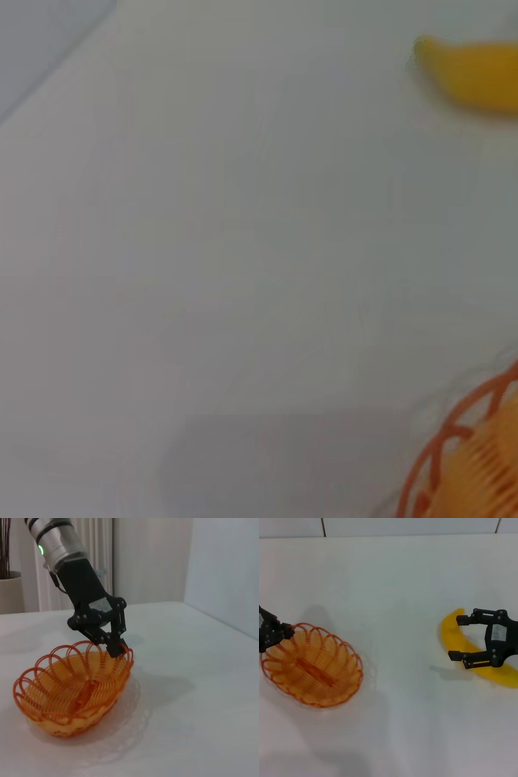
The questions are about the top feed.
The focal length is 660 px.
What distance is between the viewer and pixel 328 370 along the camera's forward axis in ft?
0.945

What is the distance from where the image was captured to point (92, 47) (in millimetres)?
478

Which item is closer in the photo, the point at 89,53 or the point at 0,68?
the point at 0,68

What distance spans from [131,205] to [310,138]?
11.3cm

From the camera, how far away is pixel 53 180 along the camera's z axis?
0.393m

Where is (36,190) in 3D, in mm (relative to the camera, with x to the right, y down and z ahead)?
(-132, -41, 389)

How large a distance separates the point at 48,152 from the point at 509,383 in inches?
11.65

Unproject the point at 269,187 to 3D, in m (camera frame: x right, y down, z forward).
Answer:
(0.006, -0.040, 0.369)

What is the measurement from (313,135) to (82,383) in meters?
0.197

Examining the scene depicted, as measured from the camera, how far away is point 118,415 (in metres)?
0.284

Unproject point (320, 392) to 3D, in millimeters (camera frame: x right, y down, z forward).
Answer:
(26, 57, 282)

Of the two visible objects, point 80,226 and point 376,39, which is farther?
point 376,39

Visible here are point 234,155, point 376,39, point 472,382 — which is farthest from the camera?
point 376,39

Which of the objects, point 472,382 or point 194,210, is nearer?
point 472,382

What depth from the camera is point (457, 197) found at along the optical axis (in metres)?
0.348

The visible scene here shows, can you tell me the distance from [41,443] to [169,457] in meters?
0.057

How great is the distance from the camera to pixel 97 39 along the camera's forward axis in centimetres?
48.1

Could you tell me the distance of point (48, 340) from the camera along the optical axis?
0.315m

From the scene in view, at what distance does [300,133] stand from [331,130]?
0.061 ft

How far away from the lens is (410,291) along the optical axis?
0.311m

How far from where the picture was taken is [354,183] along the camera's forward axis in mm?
363

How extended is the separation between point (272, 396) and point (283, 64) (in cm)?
25.1

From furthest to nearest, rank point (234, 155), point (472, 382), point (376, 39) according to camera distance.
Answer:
point (376, 39), point (234, 155), point (472, 382)
